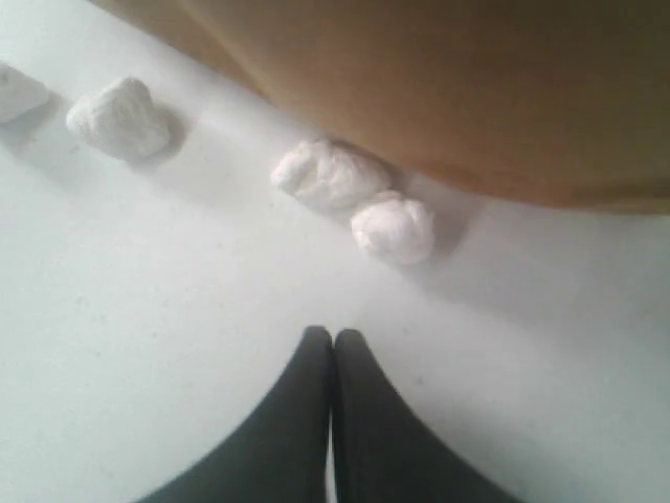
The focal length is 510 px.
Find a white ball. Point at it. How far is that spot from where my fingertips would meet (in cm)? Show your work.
Where the fingertips would meet: at (331, 365), depth ≈ 12.0 cm
White ball: at (392, 227), depth ≈ 12.0 cm
Ahead = object depth - fingertip depth = 12.0 - 12.0 = 0.0 cm
Right of the fingertips ≈ 1.4 cm
Down from the fingertips ≈ -3.2 cm
Straight-line distance = √(ahead² + right² + down²) = √(0.0² + 1.4² + (-3.2)²) = 3.5 cm
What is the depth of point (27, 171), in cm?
14.7
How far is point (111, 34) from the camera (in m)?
0.15
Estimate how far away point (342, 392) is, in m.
0.09
